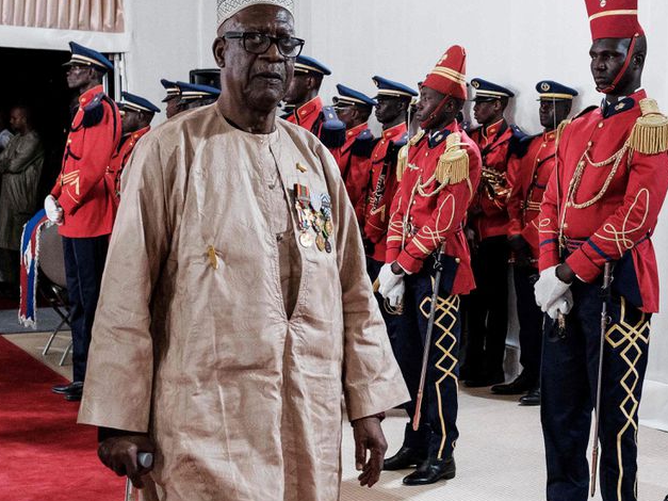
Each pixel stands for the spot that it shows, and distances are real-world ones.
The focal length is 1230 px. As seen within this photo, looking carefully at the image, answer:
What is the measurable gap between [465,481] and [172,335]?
3.28 meters

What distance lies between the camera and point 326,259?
8.78 ft

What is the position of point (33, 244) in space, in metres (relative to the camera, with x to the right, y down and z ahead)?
(-1.98, -0.03, 8.36)

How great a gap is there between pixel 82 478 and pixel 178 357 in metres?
3.34

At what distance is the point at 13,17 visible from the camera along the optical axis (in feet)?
35.6

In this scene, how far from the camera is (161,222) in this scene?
2545mm

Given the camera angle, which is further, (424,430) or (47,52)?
(47,52)

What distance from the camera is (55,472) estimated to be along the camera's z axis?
5.72 m

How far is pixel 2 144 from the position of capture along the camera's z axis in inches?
506

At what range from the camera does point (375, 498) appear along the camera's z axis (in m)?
5.29

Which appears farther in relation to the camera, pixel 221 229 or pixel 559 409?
pixel 559 409

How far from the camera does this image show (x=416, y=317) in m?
5.87

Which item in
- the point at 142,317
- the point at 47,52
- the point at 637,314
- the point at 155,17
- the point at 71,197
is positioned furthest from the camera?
the point at 47,52

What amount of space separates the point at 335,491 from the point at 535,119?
5.62 meters

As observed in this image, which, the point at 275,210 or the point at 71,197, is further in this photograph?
the point at 71,197

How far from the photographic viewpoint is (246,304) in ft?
8.25

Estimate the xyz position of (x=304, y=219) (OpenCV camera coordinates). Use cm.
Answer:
(-6, -7, 265)

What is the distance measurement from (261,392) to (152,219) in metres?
0.41

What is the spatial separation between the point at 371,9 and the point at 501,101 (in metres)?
2.15

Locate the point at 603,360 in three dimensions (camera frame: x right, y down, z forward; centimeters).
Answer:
(94, 38, 424)

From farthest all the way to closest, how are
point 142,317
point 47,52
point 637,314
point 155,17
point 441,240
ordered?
point 47,52
point 155,17
point 441,240
point 637,314
point 142,317

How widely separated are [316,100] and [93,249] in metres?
1.69

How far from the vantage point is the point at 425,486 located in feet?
17.9
